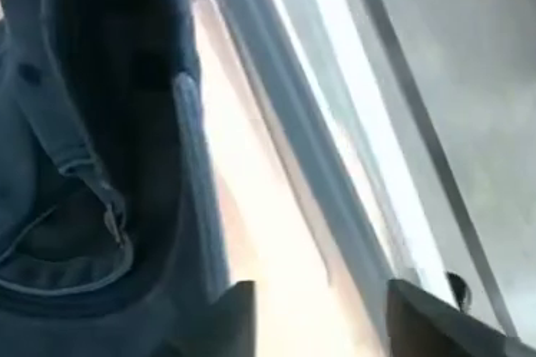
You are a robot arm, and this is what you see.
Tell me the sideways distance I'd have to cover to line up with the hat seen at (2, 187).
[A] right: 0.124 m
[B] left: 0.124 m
B
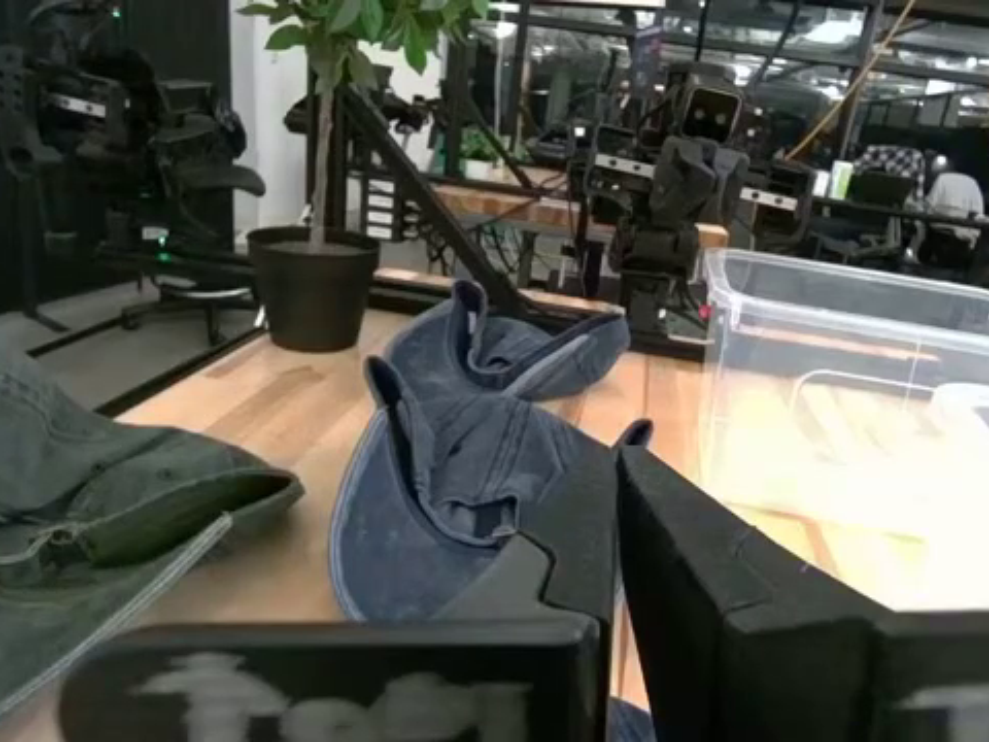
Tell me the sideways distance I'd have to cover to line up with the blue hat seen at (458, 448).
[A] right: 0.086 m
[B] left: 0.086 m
B
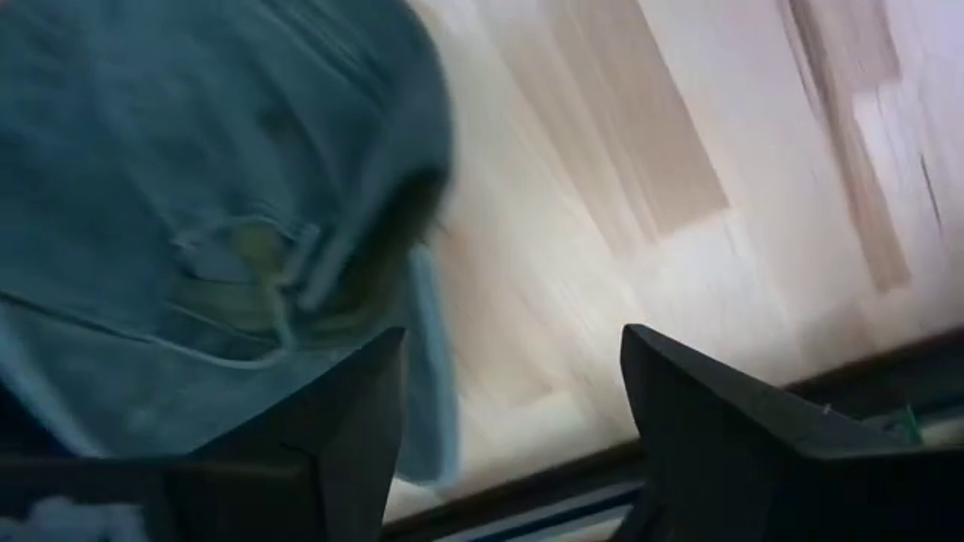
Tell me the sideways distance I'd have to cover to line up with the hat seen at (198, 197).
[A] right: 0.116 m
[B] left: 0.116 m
B
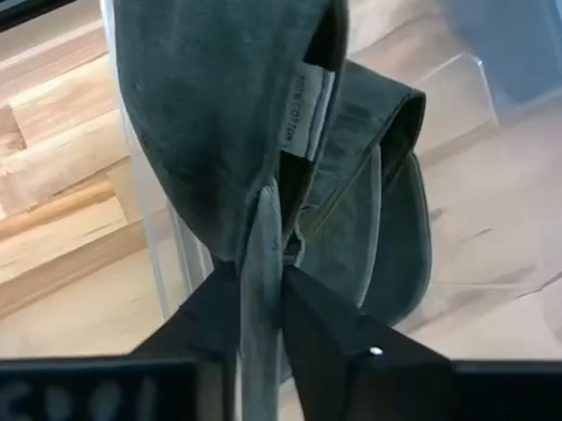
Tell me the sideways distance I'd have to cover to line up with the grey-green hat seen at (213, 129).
Left: 0.014 m
